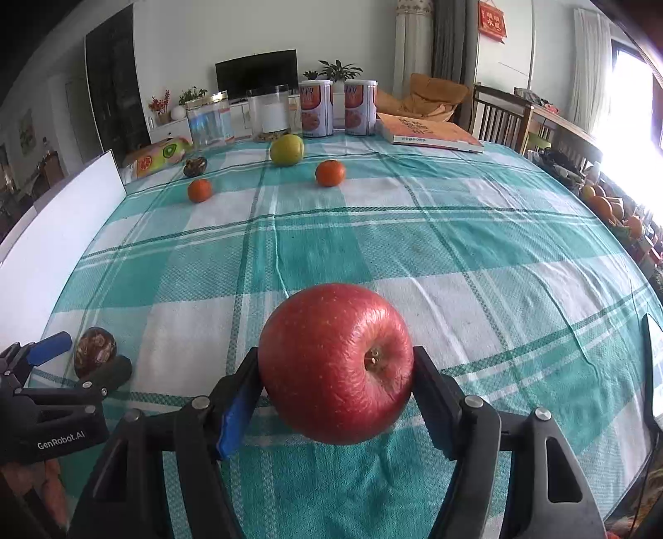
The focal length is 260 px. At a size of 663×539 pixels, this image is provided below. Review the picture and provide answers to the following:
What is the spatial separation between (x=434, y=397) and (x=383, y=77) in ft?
10.035

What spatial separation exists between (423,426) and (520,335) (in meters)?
0.101

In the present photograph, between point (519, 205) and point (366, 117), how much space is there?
1.069ft

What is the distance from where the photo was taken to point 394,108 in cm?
162.6

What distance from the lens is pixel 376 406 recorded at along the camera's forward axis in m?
0.082

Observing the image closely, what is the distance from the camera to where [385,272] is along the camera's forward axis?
7.49 inches

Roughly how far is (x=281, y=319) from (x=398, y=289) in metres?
0.109

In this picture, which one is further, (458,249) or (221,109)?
(221,109)

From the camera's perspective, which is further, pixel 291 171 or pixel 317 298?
pixel 291 171

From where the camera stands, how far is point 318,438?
3.29 inches

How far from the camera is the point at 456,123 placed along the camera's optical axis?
190.9 centimetres

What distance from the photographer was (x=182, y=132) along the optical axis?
2.087 m

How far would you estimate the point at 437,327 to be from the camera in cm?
15.6

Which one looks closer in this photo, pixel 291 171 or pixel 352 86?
pixel 291 171

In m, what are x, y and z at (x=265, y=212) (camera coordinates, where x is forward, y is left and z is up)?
(0.249, 0.072, 0.075)

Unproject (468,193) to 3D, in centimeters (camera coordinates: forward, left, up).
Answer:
(28.6, -17.5, 12.1)

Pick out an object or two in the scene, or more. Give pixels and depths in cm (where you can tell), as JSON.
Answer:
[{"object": "clear jar", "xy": [208, 120]}, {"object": "flat orange book", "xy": [427, 131], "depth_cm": 42.2}, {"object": "yellow-green round fruit", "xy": [287, 149], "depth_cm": 31.3}, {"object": "checked cloth", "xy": [414, 249], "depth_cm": 21.0}]

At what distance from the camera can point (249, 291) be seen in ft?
0.586
